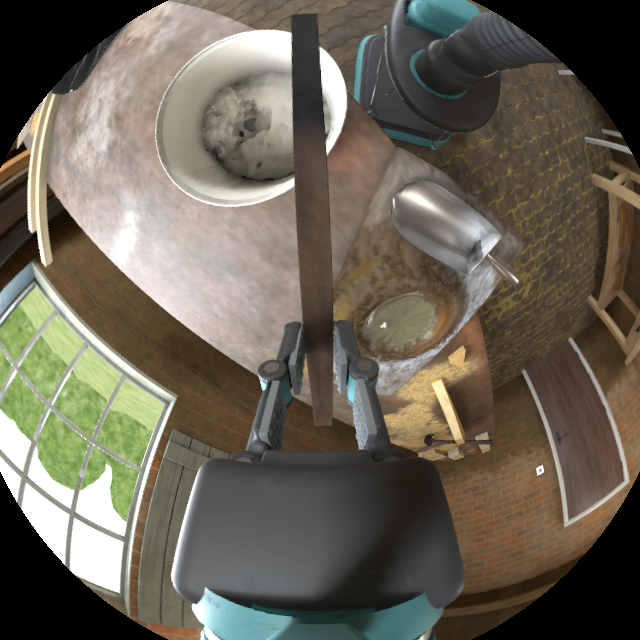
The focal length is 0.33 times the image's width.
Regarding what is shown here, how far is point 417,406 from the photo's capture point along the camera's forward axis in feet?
1.718

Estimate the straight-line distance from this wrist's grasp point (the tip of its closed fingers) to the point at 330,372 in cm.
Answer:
3.8

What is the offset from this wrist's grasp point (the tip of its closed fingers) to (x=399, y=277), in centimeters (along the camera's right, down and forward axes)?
(10.2, -7.2, 12.0)

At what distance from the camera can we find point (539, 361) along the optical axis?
5.217ft

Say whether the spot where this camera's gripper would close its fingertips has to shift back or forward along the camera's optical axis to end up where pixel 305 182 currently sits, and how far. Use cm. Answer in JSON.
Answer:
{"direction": "back", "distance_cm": 5.1}

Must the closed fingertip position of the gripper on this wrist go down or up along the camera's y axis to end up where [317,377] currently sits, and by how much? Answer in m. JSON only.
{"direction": "down", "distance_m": 0.028}

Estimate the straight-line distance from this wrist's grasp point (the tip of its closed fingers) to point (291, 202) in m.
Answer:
0.175

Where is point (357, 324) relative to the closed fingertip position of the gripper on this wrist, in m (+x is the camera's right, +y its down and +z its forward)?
(0.056, -0.012, 0.176)

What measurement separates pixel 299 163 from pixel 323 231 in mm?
36

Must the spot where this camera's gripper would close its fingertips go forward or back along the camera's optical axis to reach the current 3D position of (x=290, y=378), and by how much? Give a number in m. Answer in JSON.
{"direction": "back", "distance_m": 0.018}

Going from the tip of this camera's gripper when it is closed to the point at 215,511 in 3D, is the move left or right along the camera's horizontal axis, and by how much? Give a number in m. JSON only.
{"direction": "left", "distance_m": 0.025}

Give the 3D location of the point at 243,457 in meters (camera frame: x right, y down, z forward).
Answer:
(-0.026, 0.046, 0.058)

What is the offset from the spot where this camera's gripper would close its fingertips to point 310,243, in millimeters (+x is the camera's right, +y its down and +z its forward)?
(-4, -57, -33)

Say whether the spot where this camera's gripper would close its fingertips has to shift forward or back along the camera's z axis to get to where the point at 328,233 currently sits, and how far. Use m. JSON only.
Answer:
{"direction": "back", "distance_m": 0.036}

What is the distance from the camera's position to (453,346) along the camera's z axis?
354 millimetres

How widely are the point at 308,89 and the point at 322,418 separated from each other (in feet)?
0.859

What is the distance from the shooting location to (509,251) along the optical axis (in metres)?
0.212

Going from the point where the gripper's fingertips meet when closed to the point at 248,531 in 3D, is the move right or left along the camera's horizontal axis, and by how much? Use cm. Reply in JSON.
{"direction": "left", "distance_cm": 1.6}

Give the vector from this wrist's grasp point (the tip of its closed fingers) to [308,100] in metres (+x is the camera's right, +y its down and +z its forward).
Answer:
(-0.004, -0.115, -0.077)
